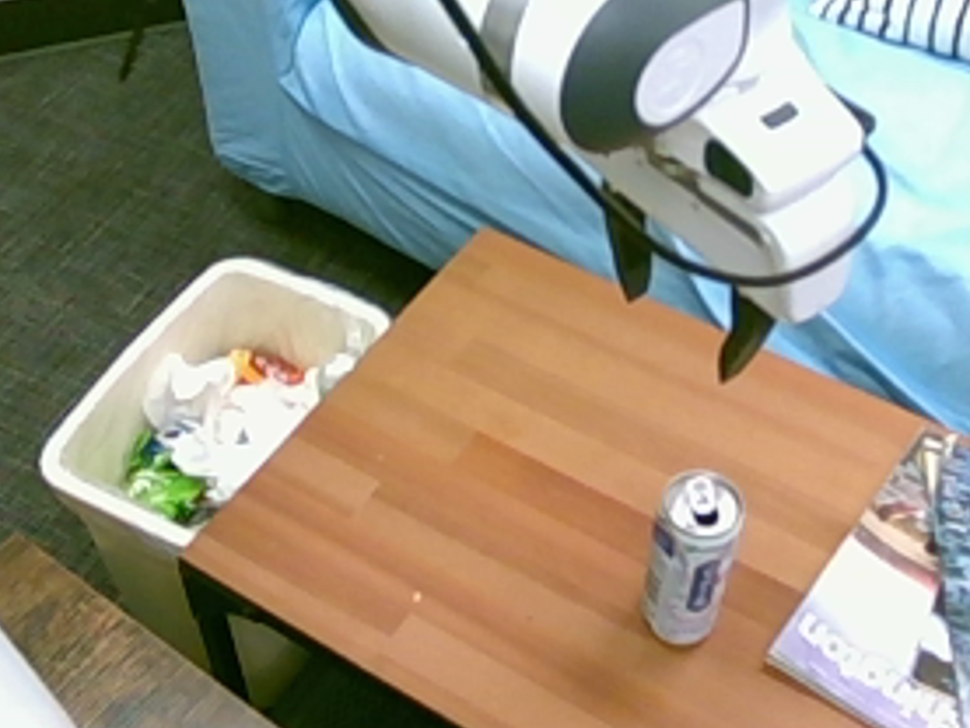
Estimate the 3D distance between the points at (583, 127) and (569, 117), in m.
0.008
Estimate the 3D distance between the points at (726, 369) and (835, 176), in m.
0.166
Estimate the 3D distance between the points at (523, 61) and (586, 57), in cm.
3.0
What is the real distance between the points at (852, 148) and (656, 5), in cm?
16.0
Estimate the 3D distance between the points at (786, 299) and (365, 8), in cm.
25.6
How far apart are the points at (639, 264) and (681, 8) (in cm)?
30.0
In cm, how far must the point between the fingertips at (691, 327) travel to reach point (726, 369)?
4.7
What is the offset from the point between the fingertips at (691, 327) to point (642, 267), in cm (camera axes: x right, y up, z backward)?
-2.9, 3.6, -0.6
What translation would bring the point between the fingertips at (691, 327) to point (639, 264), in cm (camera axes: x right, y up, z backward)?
-3.2, 3.8, -0.2
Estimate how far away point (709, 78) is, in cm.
59.8
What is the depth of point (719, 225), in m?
0.722
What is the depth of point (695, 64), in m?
0.586
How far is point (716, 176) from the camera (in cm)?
68.3
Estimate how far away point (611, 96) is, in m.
0.567
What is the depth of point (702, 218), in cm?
73.4
